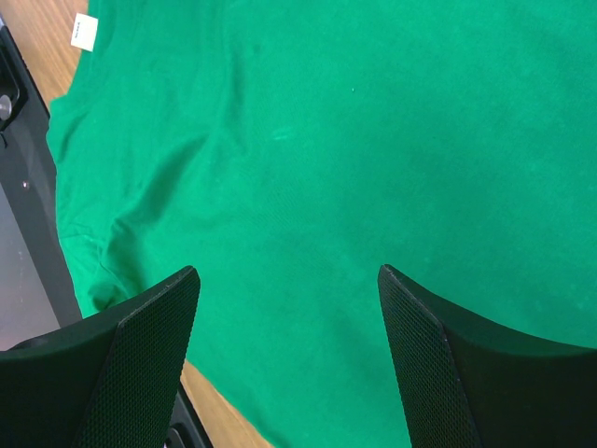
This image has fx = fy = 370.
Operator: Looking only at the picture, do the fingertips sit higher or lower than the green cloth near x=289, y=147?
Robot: lower
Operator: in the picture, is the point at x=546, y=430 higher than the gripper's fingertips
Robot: no
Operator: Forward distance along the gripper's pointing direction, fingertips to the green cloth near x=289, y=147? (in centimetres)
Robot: ~13.3 cm
